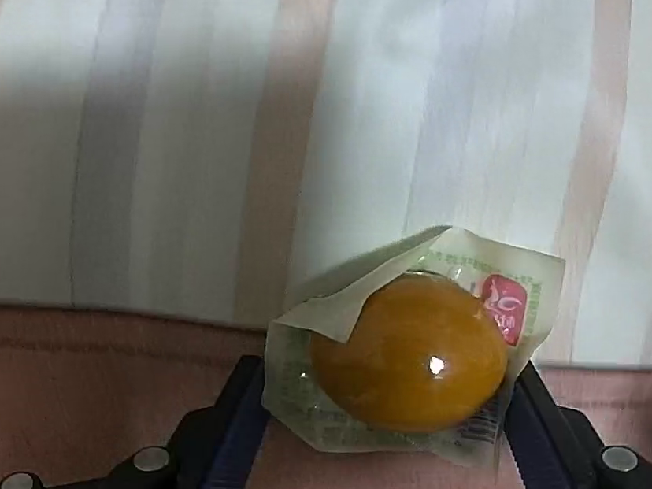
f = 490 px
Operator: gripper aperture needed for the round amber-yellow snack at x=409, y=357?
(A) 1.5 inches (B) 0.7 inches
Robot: A
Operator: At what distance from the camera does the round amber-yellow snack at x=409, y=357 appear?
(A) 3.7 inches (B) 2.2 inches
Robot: A
